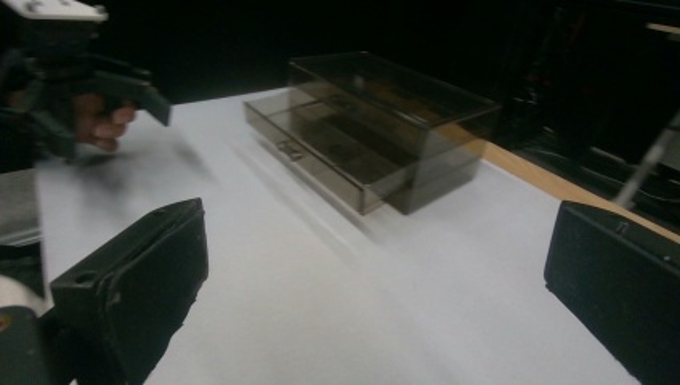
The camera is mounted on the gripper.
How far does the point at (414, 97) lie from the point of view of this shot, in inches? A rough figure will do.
19
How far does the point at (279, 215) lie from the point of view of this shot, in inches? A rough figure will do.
14
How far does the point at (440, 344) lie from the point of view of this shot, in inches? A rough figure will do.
10
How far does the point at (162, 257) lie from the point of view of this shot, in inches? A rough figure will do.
3
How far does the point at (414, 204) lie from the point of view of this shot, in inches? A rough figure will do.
15
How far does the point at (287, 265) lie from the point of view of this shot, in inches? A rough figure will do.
12
